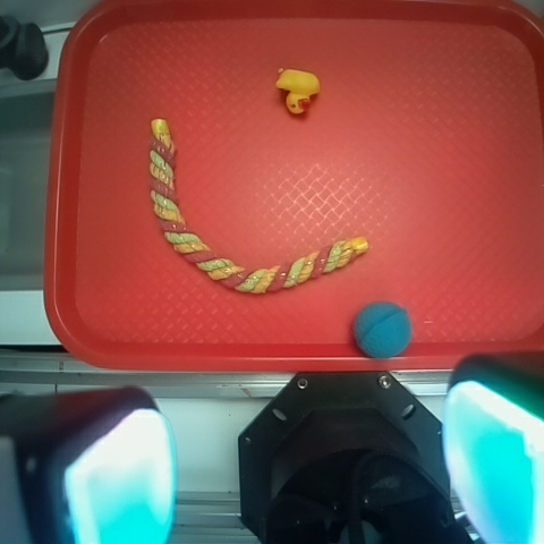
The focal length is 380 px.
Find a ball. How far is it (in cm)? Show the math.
Pixel: (382, 329)
Edges: (353, 330), (411, 330)
Apparent size = 411 - 353 = 58 px
Real size ≈ 3.9 cm
Distance from the camera = focal length · real size / apparent size = 380 · 3.9 / 58 = 25.6 cm
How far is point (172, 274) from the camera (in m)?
0.281
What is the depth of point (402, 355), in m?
0.266
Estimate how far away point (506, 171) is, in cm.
29.5
